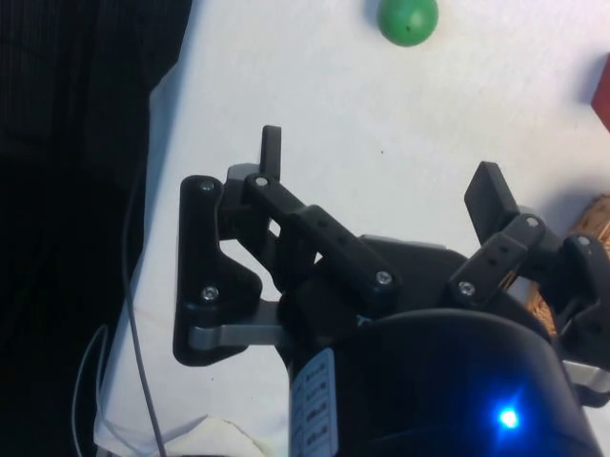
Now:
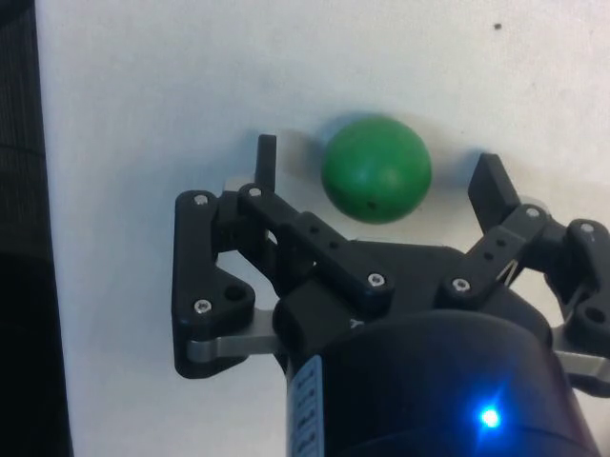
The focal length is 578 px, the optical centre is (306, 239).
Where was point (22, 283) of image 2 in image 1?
out of view
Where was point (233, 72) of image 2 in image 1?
out of view
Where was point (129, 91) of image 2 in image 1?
out of view
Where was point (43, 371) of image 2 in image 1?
[19, 255]
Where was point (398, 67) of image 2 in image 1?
out of view
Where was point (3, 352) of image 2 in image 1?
out of view
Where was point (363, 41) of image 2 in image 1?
out of view
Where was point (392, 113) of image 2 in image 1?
out of view
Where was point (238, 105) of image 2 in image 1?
out of view
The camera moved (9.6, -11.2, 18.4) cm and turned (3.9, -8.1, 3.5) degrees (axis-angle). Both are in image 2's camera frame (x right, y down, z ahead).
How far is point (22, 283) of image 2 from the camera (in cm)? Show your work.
Same point in image 1: out of view, so can't triangulate
Estimated depth ≈ 133.9 cm
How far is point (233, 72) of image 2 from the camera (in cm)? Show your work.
Same point in image 1: out of view, so can't triangulate
Estimated depth ≈ 23.5 cm
